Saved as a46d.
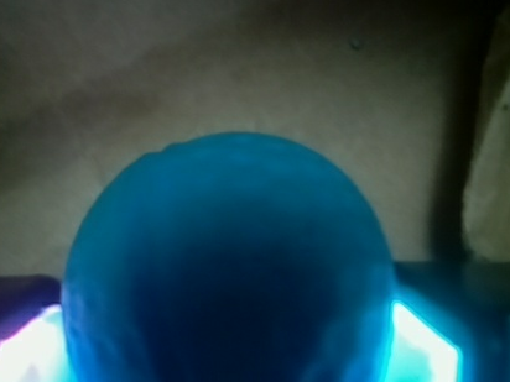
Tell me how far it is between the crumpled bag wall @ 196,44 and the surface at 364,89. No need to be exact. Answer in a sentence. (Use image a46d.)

The vector from the crumpled bag wall @ 196,44 to the surface at 364,89 has a length of 0.03m.

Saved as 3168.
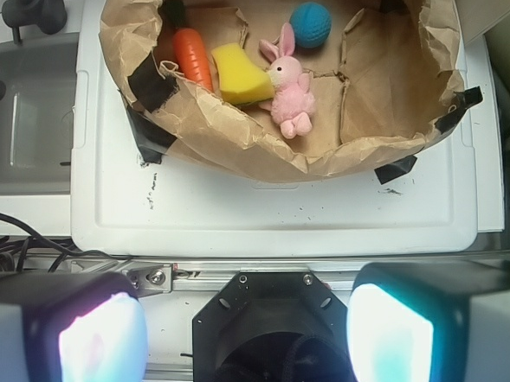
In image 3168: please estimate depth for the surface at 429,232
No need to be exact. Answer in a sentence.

From the lens, the surface at 429,232 is about 0.28m away.

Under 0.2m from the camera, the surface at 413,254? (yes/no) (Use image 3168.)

no

